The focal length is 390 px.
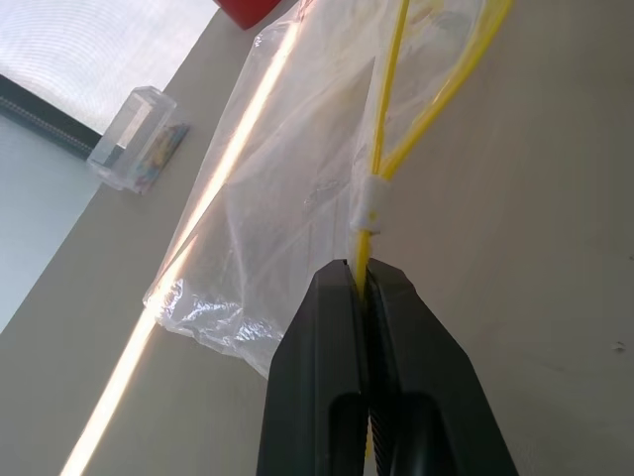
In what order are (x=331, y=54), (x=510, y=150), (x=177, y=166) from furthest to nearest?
(x=177, y=166)
(x=331, y=54)
(x=510, y=150)

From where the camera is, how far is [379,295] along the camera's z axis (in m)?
0.08

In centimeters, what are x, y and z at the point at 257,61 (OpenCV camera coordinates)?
(-5.1, -15.4, 33.3)

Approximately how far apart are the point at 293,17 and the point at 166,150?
0.590 feet

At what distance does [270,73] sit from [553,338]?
26.6cm

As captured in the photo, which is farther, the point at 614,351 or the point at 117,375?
the point at 117,375

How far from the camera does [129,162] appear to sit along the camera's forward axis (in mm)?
405

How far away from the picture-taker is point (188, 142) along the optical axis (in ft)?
1.26

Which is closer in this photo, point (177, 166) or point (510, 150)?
point (510, 150)

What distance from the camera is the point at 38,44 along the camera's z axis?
67.9 centimetres

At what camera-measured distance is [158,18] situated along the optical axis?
0.73 meters

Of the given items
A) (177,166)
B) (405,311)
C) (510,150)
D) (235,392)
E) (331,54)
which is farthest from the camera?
(177,166)

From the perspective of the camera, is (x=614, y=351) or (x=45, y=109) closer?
(x=614, y=351)

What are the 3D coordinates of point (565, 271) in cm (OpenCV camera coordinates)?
(6.4, 0.8, 10.1)

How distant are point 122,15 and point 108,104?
0.536ft

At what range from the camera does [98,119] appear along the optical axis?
75.7cm

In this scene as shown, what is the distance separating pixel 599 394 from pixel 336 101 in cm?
16.5

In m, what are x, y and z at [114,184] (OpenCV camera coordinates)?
(-0.211, -0.059, 0.405)

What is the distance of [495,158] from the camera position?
5.07 inches

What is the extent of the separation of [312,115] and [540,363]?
16.1 centimetres

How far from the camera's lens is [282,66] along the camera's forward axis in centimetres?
28.3

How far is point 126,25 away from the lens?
2.356 ft

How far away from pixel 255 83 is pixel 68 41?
59.8 cm
